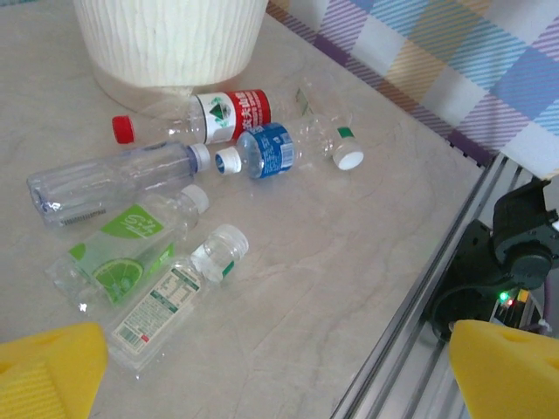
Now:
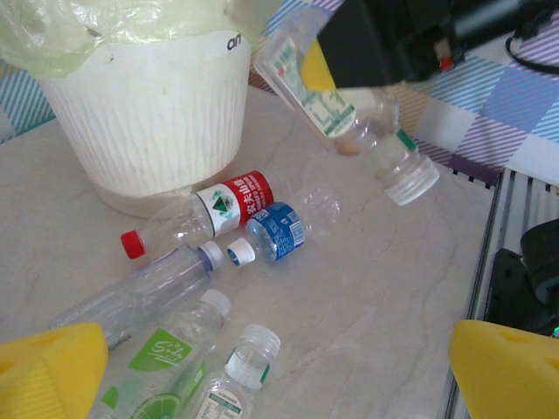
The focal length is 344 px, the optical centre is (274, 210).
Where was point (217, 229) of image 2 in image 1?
[210, 135]
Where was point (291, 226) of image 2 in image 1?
[282, 146]
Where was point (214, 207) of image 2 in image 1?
[211, 111]
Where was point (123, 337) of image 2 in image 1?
[98, 209]
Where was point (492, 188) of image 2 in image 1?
[482, 167]
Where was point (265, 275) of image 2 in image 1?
[247, 190]
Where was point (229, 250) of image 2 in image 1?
[217, 156]
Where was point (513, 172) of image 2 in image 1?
[505, 158]
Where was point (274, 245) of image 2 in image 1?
[262, 163]
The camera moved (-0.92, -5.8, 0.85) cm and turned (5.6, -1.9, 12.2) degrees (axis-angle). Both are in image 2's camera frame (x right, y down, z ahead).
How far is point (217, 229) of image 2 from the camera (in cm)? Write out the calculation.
Same point in image 1: (210, 135)
Lens distortion: small
Corrected for the turn = (210, 135) rotated by (-5.6, 1.9, -12.2) degrees = (212, 183)
Parallax in y = 183 - 229 = -46 px
Pixels from centre = 183 - 210 = -27 px
Depth = (focal length × move down - pixels from centre × move ahead) / parallax = (344 × (-5.8) - (-27) × 0.85) / (-46) = (-1995.2 - (-22.95)) / (-46) = -1972.25 / (-46) = 42.9 cm
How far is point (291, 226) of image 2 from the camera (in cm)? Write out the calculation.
Same point in image 1: (282, 146)
Lens distortion: small
Corrected for the turn = (282, 146) rotated by (-5.6, 1.9, -12.2) degrees = (283, 179)
Parallax in y = 179 - 226 = -47 px
Pixels from centre = 179 - 210 = -31 px
Depth = (focal length × move down - pixels from centre × move ahead) / parallax = (344 × (-5.8) - (-31) × 0.85) / (-47) = (-1995.2 - (-26.35)) / (-47) = -1968.85 / (-47) = 41.9 cm
